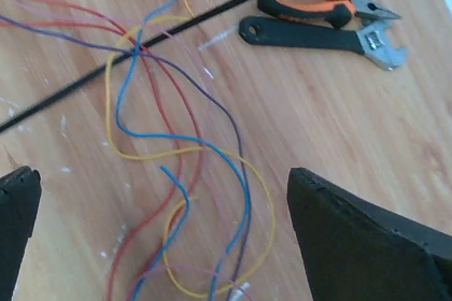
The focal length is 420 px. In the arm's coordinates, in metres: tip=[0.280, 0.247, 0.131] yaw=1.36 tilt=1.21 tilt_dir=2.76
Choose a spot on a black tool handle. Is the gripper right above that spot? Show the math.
Black tool handle: pixel (257, 30)
Spot straight below the gripper: (72, 206)
Offset right in the picture ≈ 0.138 m
Offset up in the picture ≈ 0.145 m
Picture right, in the arm's axes = (cos(yaw), sin(yaw)) = (cos(1.36), sin(1.36)) = (0.209, 0.978)
Picture up, in the arm's axes = (-sin(yaw), cos(yaw)) = (-0.978, 0.209)
Move = offset right * picture right + offset up * picture up = 0.138 * (0.209, 0.978) + 0.145 * (-0.978, 0.209) = (-0.113, 0.165) m
New position = tip + move = (0.280, 0.247) + (-0.113, 0.165) = (0.167, 0.412) m
Length of the move = sqrt((-0.113)^2 + 0.165^2) = 0.200 m
Lined up (within 0.02 m)? 0.200 >= 0.02, so no
